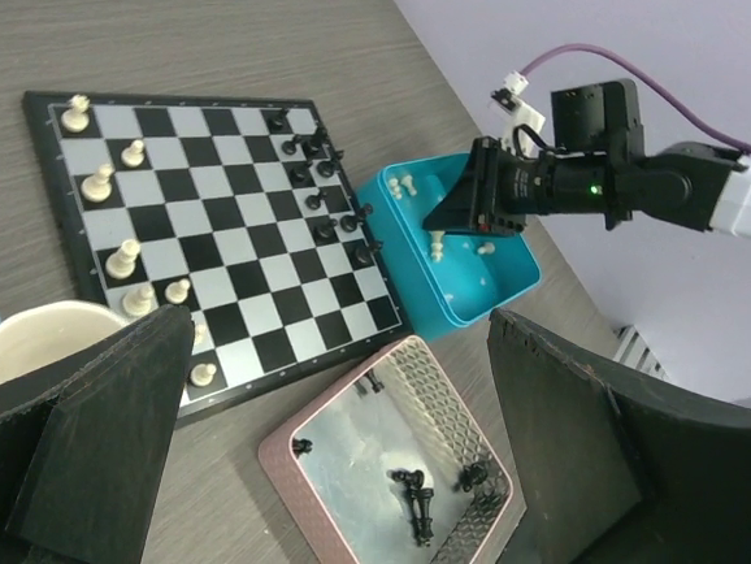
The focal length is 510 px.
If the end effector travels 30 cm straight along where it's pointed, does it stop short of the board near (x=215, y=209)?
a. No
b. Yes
a
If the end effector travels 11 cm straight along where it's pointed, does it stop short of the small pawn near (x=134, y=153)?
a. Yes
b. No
a
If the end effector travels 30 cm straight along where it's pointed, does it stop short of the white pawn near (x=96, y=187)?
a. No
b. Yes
a
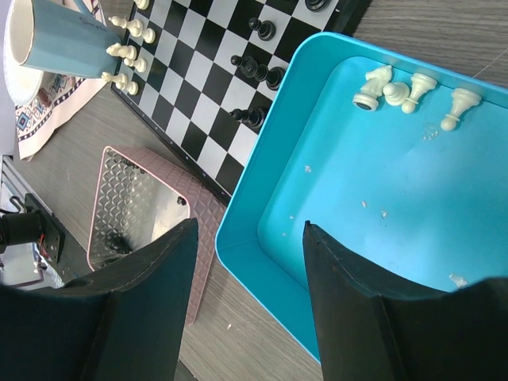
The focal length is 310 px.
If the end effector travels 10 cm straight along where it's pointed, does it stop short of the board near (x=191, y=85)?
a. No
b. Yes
b
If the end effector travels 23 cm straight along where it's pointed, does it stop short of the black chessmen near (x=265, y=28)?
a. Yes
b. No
b
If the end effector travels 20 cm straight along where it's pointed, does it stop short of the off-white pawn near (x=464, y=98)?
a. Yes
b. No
b
